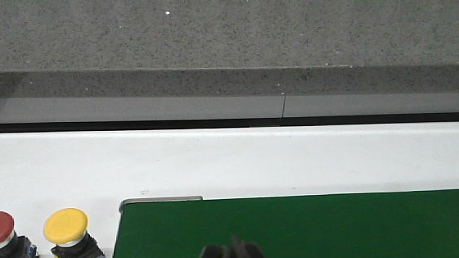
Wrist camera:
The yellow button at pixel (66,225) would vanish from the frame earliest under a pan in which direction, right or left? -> right
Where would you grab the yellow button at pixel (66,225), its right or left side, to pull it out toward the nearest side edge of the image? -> left
